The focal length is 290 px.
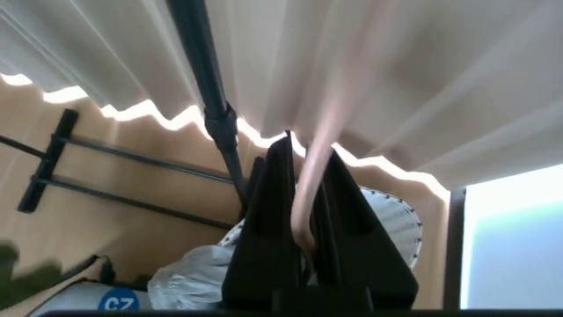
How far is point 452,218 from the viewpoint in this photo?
105.8cm

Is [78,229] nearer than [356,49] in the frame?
No

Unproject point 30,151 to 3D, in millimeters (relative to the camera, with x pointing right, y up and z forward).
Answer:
(-808, 33, 910)

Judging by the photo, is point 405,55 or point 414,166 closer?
point 405,55

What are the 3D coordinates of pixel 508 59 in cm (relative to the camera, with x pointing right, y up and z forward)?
(38.5, 17.3, 48.2)

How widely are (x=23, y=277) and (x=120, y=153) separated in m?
0.488

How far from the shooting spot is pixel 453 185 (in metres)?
1.036

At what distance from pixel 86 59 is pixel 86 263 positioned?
642 millimetres

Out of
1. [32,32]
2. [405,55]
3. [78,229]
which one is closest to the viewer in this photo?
[405,55]

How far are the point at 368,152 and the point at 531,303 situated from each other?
584mm

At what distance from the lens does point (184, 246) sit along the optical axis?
968 millimetres

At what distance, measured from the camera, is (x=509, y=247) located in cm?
82.1

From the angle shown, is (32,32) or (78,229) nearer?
(32,32)

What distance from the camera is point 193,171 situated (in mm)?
1019

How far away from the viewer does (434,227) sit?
3.505 ft

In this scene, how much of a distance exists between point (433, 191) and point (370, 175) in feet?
0.829

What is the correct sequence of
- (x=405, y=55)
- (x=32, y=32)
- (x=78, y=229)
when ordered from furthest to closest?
(x=78, y=229), (x=32, y=32), (x=405, y=55)

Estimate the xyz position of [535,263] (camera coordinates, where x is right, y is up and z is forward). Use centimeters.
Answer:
(66.1, -26.6, 74.2)

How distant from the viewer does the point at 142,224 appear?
97.3 centimetres

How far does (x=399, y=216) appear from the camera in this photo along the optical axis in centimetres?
64.1

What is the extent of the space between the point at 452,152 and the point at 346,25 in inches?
22.72

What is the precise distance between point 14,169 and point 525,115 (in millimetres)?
1522

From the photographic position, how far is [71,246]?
943mm
